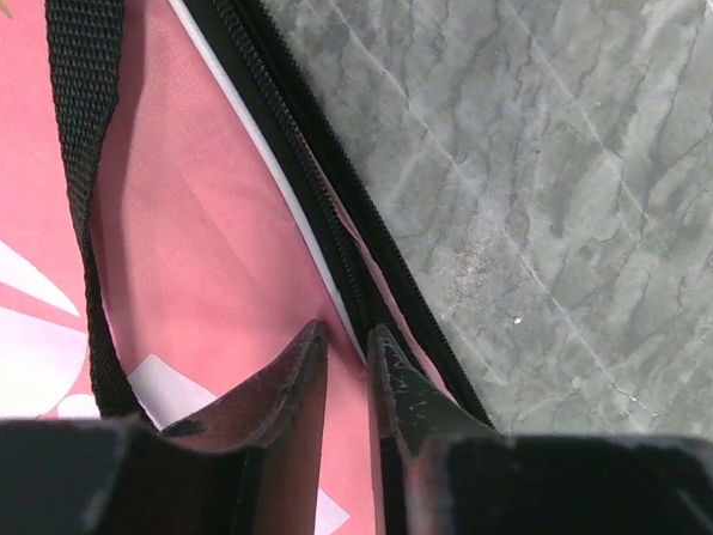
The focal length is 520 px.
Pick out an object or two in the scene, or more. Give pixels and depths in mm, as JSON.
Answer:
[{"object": "black strap", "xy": [79, 123], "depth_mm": 126}]

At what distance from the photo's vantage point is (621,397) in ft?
0.563

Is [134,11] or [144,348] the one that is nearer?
[134,11]

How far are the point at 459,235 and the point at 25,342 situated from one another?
0.412 ft

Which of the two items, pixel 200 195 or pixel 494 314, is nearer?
pixel 200 195

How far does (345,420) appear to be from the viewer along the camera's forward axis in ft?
0.526

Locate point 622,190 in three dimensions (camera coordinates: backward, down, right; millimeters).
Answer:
(-146, -22, 76)

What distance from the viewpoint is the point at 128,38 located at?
122 millimetres

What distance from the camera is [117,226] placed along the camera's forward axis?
0.137 metres

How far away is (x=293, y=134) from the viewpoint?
13.3 centimetres

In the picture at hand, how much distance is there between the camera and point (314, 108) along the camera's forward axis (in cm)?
13.5

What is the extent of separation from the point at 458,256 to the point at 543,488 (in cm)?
12.3

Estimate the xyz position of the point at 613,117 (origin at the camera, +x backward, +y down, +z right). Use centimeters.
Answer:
(-13.8, -4.1, 7.0)

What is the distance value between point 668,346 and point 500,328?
0.057m

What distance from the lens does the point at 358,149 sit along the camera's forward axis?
0.461 feet

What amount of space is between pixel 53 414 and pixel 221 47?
116 millimetres

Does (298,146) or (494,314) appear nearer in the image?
(298,146)

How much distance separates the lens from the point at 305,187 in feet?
0.449
